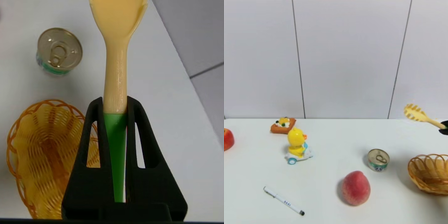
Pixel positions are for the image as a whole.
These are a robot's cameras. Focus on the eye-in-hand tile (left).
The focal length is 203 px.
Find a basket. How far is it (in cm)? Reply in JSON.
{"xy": [43, 155], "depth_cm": 27.1}
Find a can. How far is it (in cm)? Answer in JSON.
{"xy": [59, 51], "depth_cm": 29.8}
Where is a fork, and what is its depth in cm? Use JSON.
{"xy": [115, 90], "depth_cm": 11.5}
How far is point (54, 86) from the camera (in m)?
0.32
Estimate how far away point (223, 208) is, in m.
0.41
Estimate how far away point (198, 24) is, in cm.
38.0
